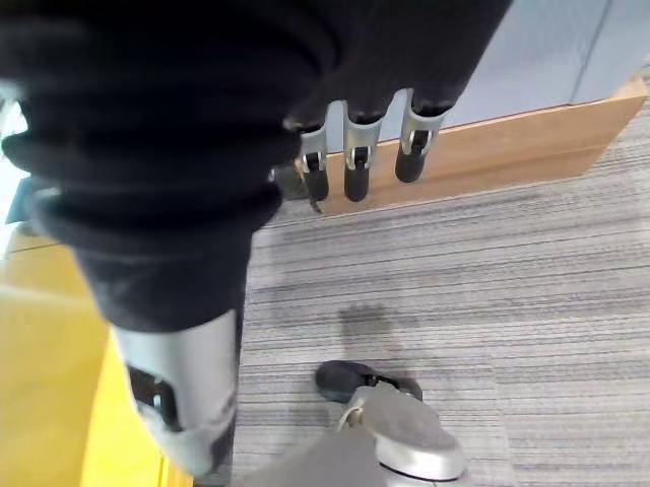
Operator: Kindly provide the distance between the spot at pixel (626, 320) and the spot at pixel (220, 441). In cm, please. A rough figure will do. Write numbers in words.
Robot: sixty-one centimetres
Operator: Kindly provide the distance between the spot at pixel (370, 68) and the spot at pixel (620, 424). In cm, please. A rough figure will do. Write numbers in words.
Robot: sixty centimetres
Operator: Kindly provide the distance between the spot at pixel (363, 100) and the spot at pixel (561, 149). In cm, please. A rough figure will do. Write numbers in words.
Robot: fifty-two centimetres
